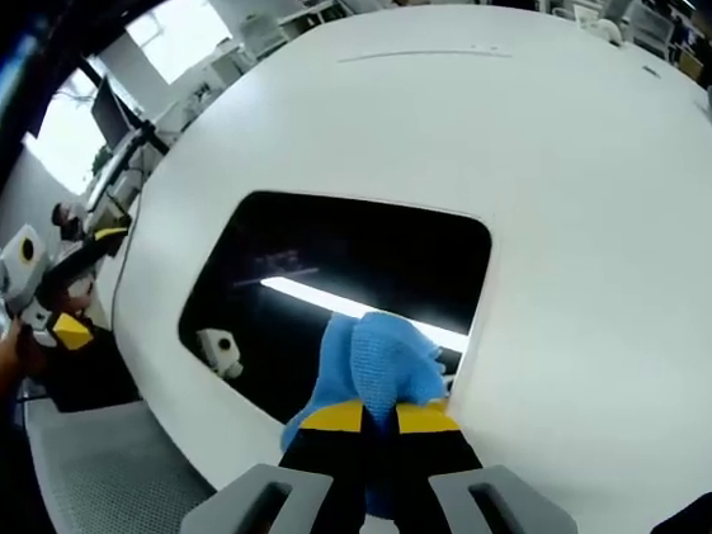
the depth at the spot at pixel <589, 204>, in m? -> Close to 0.133 m.
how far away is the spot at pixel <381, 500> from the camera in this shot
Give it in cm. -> Depth: 8.0 cm.
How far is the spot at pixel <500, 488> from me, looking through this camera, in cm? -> That's 4.1 cm.
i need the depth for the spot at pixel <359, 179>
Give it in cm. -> The depth is 21.0 cm.
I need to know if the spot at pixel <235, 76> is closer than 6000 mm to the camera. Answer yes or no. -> Yes
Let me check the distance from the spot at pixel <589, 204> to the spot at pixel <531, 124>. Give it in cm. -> 9.9 cm
